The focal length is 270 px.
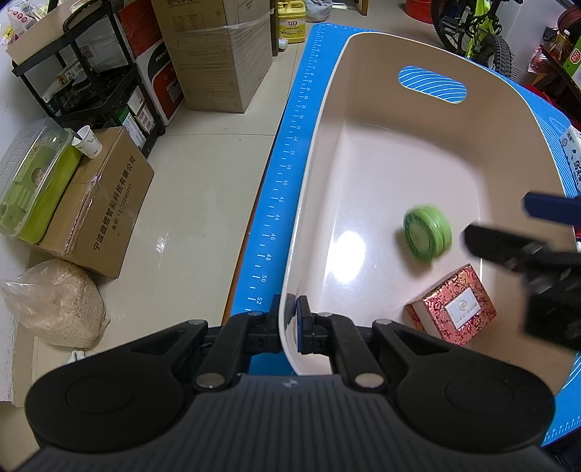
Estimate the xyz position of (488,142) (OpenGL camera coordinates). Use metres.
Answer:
(0.229, 0.110, -0.240)

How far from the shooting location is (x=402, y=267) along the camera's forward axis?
0.23 metres

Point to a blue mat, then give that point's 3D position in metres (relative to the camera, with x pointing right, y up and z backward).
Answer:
[291,153], at (-0.001, 0.089, -0.278)

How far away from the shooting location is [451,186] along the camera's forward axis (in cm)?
26.7

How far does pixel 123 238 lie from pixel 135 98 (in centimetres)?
46.8

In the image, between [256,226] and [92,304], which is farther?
[92,304]

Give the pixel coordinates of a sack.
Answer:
[55,305]

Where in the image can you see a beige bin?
(329,120)

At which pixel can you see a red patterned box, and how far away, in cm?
[452, 309], 17.7 cm

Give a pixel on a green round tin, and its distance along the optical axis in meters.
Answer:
(427,232), 0.209 meters

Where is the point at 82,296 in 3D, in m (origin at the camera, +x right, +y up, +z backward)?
(-0.574, -0.165, -0.563)

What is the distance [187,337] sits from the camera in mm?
76

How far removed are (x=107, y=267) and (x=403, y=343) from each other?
0.80 metres

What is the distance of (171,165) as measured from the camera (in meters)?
0.85

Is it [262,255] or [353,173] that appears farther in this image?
[353,173]

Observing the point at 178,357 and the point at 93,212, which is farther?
the point at 93,212

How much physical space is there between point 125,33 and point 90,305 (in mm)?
801

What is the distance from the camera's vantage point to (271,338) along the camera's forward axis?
0.310 feet

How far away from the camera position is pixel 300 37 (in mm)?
1113

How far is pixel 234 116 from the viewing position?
931 millimetres

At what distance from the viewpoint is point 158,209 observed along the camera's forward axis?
2.565ft

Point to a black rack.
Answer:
(91, 73)

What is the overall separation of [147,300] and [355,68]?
738 mm
